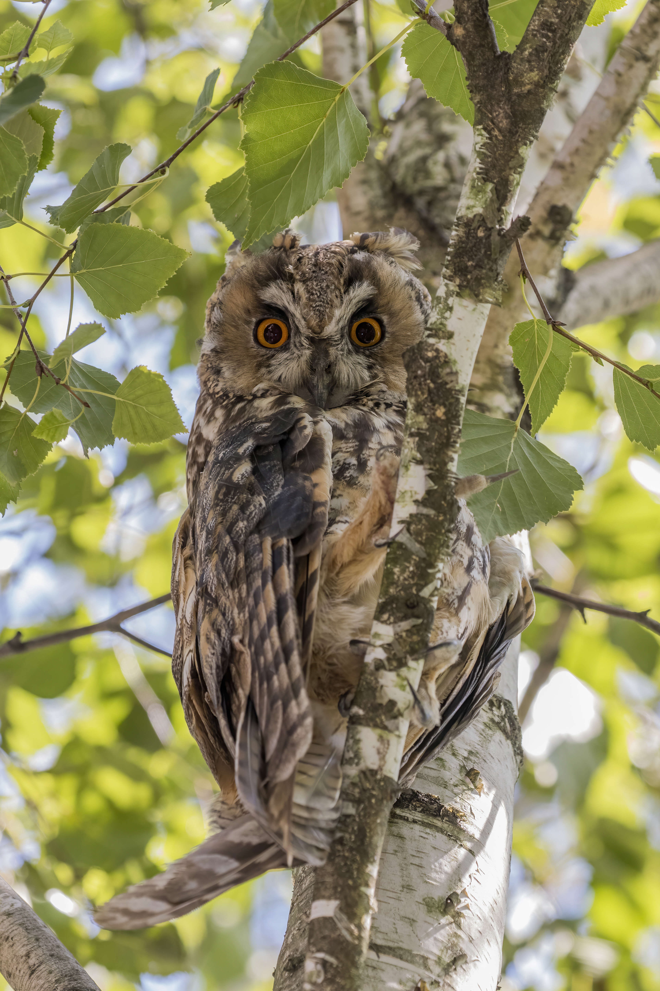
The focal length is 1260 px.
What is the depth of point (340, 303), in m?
0.72
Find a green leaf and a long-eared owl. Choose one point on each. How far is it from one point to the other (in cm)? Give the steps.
Green leaf: at (296, 144), depth ~ 56.7 cm
Long-eared owl: at (305, 556), depth ~ 57.2 cm
Gap across the image ~ 18.6 cm
Depth gap = 57.2 - 56.7 = 0.5 cm
Distance = sqrt(gap across the image**2 + depth gap**2) = sqrt(18.6**2 + 0.5**2) = 18.6 cm
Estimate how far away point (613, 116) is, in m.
0.80
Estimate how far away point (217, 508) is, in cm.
60.8
